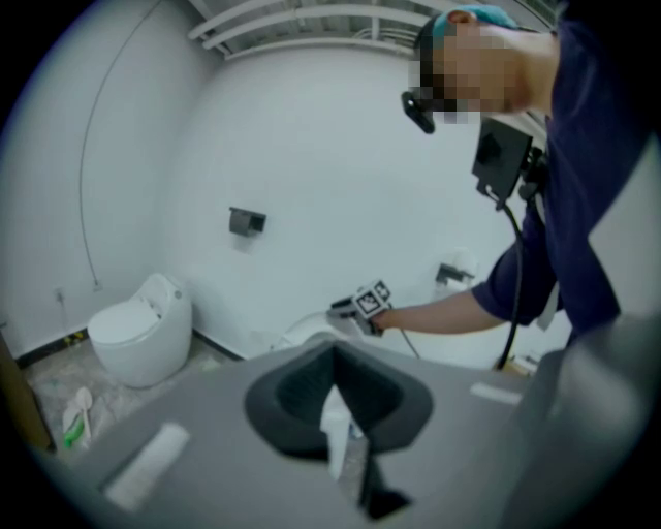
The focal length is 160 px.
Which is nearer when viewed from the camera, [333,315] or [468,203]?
[333,315]

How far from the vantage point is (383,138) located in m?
0.652

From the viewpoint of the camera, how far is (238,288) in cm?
88.1

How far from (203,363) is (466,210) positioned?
6.424 ft

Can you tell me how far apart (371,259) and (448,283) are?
0.390 meters

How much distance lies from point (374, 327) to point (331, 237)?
1.571 feet

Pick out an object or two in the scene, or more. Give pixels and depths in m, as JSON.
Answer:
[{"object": "toilet", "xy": [301, 332], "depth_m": 0.504}]

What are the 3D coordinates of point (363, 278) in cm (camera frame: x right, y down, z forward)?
(16.2, 7.6, 76.9)

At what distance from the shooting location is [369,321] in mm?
415

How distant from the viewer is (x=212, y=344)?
39.08 inches

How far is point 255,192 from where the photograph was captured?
2.560ft

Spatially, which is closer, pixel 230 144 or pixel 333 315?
pixel 333 315

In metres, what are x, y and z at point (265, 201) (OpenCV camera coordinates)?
(-0.352, -0.334, 0.780)

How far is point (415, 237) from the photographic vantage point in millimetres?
708

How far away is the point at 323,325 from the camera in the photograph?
1.655ft

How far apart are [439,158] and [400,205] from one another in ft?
1.180

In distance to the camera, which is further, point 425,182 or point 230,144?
point 230,144

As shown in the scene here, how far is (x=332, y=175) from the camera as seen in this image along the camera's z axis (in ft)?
2.347
